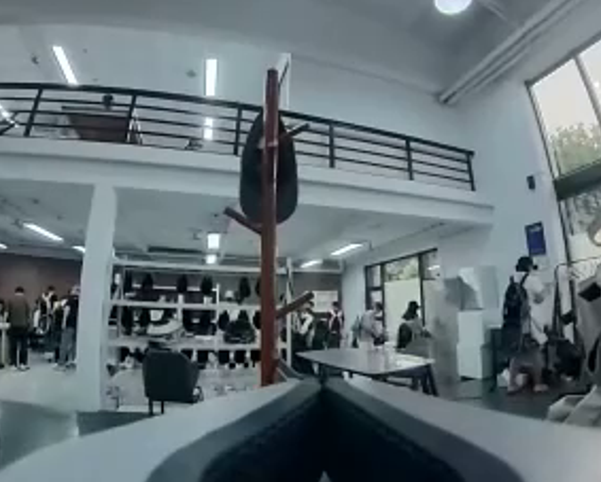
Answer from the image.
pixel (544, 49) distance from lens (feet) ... 12
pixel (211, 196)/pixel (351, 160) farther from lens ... pixel (351, 160)
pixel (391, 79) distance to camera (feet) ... 16
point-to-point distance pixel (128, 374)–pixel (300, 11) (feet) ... 18
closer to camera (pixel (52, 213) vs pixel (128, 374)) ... pixel (128, 374)
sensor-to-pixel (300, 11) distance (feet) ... 13
